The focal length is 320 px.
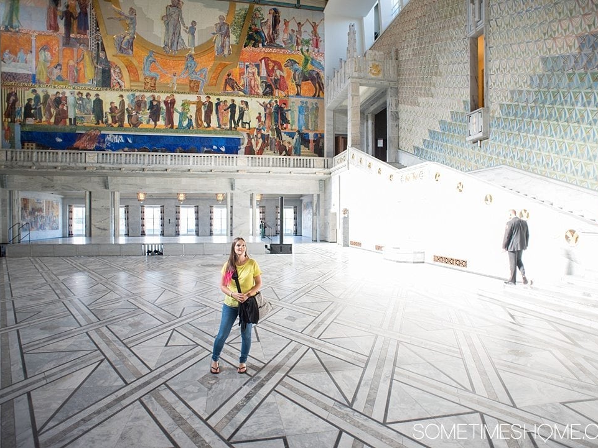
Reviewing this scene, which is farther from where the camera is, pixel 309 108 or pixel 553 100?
pixel 309 108

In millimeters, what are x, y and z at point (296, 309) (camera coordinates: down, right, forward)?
(1417, -37, 5349)

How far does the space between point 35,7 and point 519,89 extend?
24.5 metres

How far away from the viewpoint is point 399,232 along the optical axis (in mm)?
11719

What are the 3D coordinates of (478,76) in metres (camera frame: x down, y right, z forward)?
(-5.07, 6.17, 11.05)

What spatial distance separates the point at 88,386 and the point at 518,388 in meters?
3.74

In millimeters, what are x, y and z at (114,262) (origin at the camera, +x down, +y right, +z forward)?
(1300, -6220, 11017)

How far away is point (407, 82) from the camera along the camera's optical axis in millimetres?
15780

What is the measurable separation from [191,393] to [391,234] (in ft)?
35.4

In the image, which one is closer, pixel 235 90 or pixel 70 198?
pixel 235 90

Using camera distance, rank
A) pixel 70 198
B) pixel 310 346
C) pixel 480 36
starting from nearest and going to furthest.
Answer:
pixel 310 346 < pixel 480 36 < pixel 70 198

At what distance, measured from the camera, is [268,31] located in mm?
20296

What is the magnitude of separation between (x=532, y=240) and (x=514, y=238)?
3.71ft

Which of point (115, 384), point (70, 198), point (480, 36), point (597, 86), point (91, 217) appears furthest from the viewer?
point (70, 198)

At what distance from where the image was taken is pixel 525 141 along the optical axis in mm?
9076

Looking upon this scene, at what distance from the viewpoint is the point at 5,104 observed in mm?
18073

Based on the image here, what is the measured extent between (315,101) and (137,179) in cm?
1180

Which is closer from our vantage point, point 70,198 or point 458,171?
point 458,171

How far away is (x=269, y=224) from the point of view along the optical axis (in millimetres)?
26727

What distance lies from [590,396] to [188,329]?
4259 mm

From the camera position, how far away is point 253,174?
1946 cm

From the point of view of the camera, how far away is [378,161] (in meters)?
13.4

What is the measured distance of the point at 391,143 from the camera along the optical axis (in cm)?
1687
